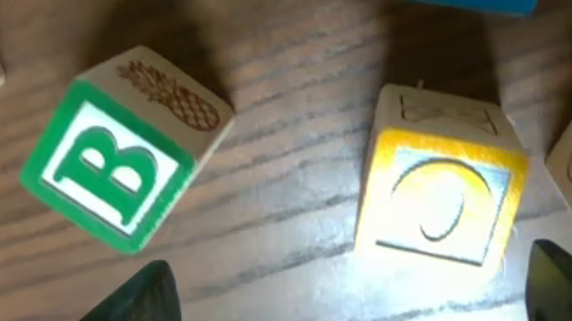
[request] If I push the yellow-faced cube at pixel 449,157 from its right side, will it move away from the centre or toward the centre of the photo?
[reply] Toward the centre
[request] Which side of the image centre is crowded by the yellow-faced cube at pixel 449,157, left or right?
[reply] Right
